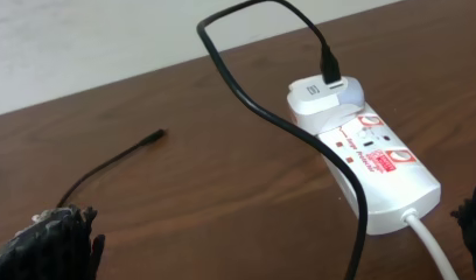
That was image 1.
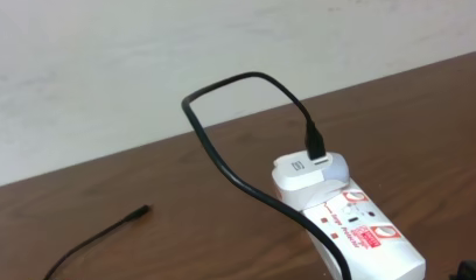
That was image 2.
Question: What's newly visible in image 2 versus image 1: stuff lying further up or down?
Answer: Up

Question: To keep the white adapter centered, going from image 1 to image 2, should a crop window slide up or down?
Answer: Down

